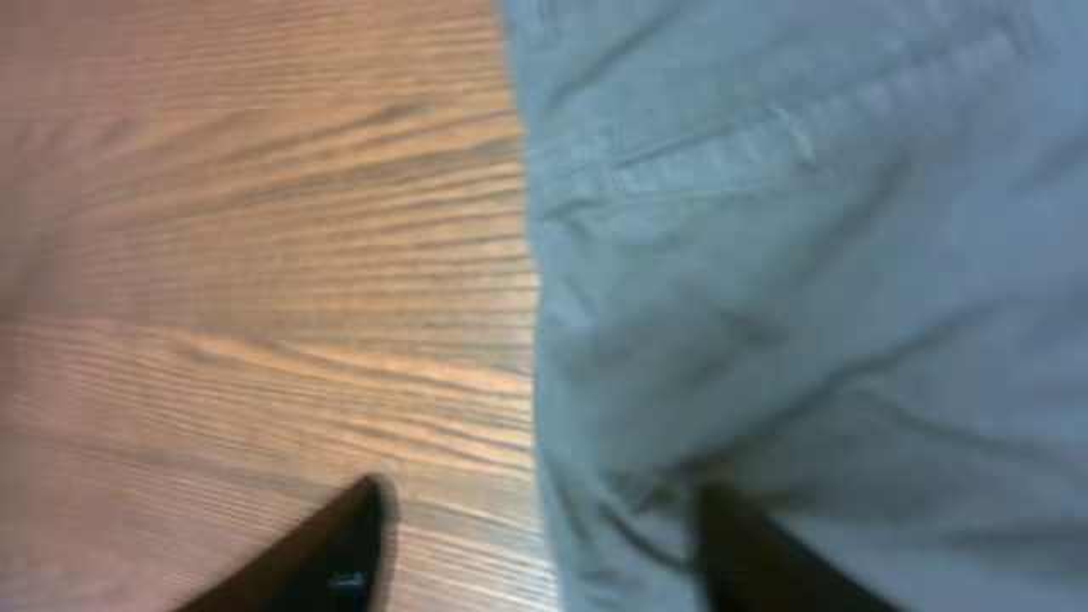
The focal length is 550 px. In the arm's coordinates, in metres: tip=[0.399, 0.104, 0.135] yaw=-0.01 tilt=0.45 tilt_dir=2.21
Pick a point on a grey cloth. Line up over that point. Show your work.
Grey cloth: pixel (806, 158)
Going straight down, the gripper lands at: (637, 363)
Error right in the picture ≈ 0.062 m
Error up in the picture ≈ 0.083 m
Picture right, in the arm's axes = (cos(yaw), sin(yaw)) = (cos(-0.01), sin(-0.01)) = (1.000, -0.010)
Picture up, in the arm's axes = (-sin(yaw), cos(yaw)) = (0.010, 1.000)
Move = error right × picture right + error up × picture up = 0.062 × (1.000, -0.010) + 0.083 × (0.010, 1.000) = (0.063, 0.082) m
Goal = tip + move = (0.399, 0.104) + (0.063, 0.082) = (0.462, 0.186) m
Length of the move = √(0.063² + 0.082²) = 0.103 m
Lined up already (within 0.02 m)? 0.103 ≥ 0.02, so no
